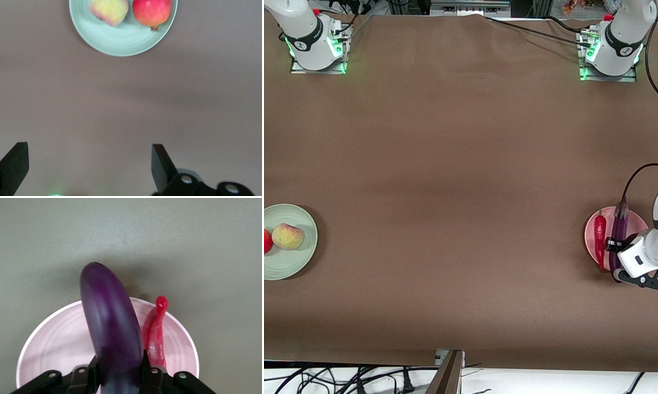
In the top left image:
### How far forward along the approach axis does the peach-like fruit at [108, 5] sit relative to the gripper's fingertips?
about 26.6cm

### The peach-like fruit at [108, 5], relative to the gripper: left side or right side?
right

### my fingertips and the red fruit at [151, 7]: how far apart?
about 31.2cm

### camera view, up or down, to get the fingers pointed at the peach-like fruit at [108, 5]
up

